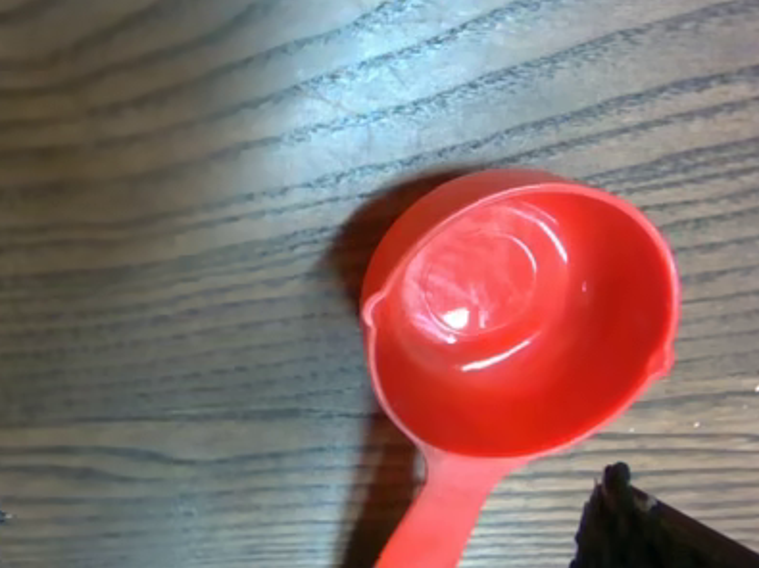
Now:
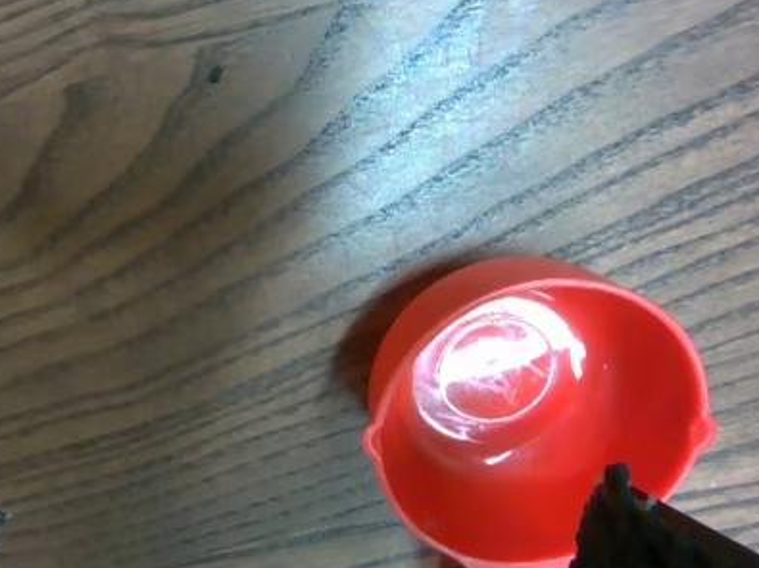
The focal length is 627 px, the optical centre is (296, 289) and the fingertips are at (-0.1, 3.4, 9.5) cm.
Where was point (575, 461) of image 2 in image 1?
[539, 378]
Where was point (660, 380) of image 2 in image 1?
[634, 307]
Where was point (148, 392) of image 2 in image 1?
[139, 235]
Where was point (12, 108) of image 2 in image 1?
out of view
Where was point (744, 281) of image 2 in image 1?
[708, 251]
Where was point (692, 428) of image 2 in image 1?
[652, 359]
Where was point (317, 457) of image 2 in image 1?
[292, 335]
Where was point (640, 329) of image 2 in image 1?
[631, 251]
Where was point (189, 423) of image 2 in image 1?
[173, 275]
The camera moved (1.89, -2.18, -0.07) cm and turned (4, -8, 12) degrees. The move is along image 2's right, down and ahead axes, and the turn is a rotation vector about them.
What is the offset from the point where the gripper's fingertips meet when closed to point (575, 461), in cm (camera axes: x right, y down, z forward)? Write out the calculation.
Same point in image 1: (539, 378)
Lens distortion: small
Without the rotation = (539, 378) rotated by (-4, 8, -12) degrees = (668, 364)
Parallax in y = 364 - 461 = -97 px
Pixels from centre = 364 - 289 = 75 px
Depth = (focal length · move down - pixels from centre · move ahead) / parallax = (627 · (-2.18) - 75 · (-0.07)) / (-97) = (-1366.86 - (-5.25)) / (-97) = -1361.61 / (-97) = 14.0 cm
Right of the camera = (x - centre x) · depth / focal length = (575 - 296) · 14.0 / 627 = 6.2 cm
Down from the camera = (y - centre y) · depth / focal length = (461 - 289) · 14.0 / 627 = 3.8 cm
Offset = (right, down, depth) - fingertips = (6.2, 3.8, 14.0) - (-0.1, 3.4, 9.5) = (6.3, 0.4, 4.5) cm
Between the fingers? no
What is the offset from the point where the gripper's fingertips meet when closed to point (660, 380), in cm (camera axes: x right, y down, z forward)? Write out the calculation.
Same point in image 1: (634, 307)
Lens distortion: small
Without the rotation = (634, 307) rotated by (-4, 8, -12) degrees = (757, 267)
Parallax in y = 267 - 380 = -113 px
Pixels from centre = 267 - 289 = -22 px
Depth = (focal length · move down - pixels from centre · move ahead) / parallax = (627 · (-2.18) - (-22) · (-0.07)) / (-113) = (-1366.86 - 1.54) / (-113) = -1368.4 / (-113) = 12.1 cm
Right of the camera = (x - centre x) · depth / focal length = (660 - 296) · 12.1 / 627 = 7.0 cm
Down from the camera = (y - centre y) · depth / focal length = (380 - 289) · 12.1 / 627 = 1.8 cm
Offset = (right, down, depth) - fingertips = (7.0, 1.8, 12.1) - (-0.1, 3.4, 9.5) = (7.1, -1.6, 2.6) cm
Between the fingers? no
